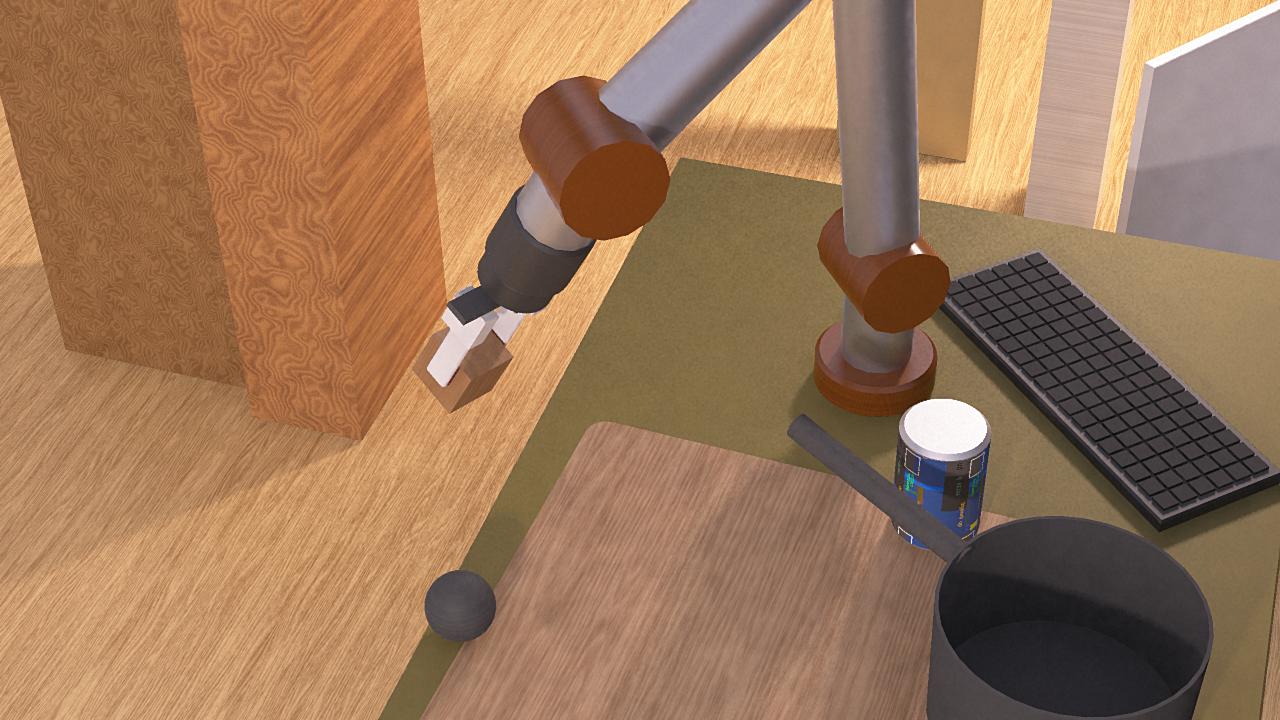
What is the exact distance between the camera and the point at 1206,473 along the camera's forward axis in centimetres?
173.8

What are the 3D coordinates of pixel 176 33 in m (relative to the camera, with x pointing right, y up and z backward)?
(-0.580, 0.409, -2.561)

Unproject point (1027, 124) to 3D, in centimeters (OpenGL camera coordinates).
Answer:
(65.0, 39.5, -343.4)

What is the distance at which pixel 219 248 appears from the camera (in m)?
2.778

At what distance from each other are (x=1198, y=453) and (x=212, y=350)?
1.591m

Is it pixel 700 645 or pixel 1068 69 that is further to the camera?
pixel 1068 69

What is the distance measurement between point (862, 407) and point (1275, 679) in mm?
971

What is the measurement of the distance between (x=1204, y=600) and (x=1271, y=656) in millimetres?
1123

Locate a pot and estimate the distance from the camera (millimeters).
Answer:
[1046,612], 1623 millimeters

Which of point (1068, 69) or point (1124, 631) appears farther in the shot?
point (1068, 69)

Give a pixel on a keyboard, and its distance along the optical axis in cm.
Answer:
(1106,390), 181.9 cm

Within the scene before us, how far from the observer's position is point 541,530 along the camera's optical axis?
1719 mm

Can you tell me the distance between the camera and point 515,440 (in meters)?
2.855

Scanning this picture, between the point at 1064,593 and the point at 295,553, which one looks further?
the point at 295,553

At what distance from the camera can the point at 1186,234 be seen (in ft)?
7.779

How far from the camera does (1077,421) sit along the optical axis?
1788 mm

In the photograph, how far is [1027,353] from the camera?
1.859 meters

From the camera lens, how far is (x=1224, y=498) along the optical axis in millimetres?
1720

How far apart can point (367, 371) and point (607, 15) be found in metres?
1.149
